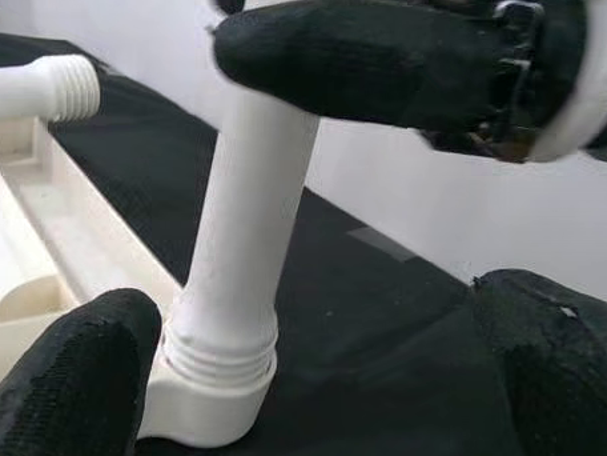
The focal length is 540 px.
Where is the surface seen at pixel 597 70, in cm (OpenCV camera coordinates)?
(7.5, -4.0, 14.0)

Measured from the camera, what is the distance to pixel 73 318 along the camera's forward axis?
3.21 inches

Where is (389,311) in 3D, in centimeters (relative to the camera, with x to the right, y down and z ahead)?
(6.5, 6.3, 40.9)

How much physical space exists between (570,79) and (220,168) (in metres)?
0.12

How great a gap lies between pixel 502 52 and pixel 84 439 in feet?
0.40

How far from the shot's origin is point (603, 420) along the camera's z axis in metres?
0.07

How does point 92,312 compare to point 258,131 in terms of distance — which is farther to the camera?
point 258,131

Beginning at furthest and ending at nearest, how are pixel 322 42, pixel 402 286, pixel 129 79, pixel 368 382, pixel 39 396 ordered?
pixel 129 79 > pixel 402 286 > pixel 368 382 > pixel 322 42 > pixel 39 396

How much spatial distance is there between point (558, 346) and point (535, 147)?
9.4 centimetres

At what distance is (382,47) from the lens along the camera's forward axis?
0.12 m

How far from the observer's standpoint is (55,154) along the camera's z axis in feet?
1.31

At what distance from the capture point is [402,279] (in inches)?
18.62

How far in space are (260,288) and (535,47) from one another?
0.438 ft

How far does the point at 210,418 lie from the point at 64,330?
0.17 metres

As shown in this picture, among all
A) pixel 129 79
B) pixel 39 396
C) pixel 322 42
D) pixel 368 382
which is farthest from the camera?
pixel 129 79

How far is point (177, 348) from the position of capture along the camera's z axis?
0.22 metres

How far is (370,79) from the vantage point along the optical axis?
0.409 ft

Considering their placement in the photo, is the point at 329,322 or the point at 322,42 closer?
the point at 322,42

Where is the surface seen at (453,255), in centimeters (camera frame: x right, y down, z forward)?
(13.9, 2.6, 50.7)

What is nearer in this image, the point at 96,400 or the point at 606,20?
the point at 96,400

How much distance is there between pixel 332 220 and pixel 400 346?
21.0cm

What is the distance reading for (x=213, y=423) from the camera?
234 mm

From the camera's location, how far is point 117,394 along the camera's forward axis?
3.09 inches
